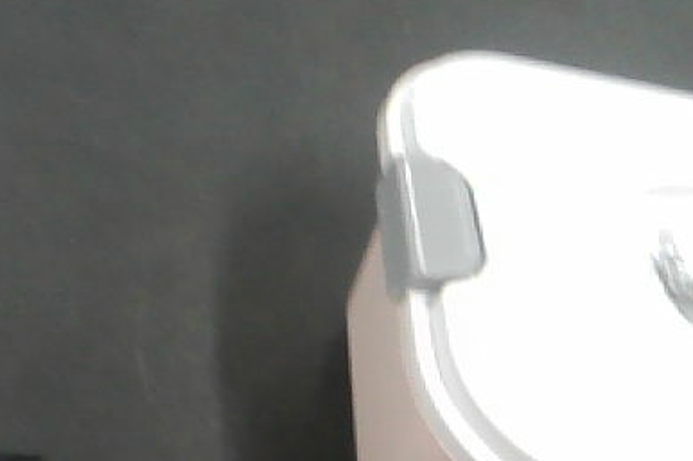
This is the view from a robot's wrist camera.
width of the grey latch located at column 426, row 208? Reply in plain English. Around 1.5 in across.
Range to the white bin? Reply in plain English. Close to 14.0 in.
Guess how far the grey latch located at column 426, row 208 is from the lens. Reply in plain English. Its depth is about 13.6 in.
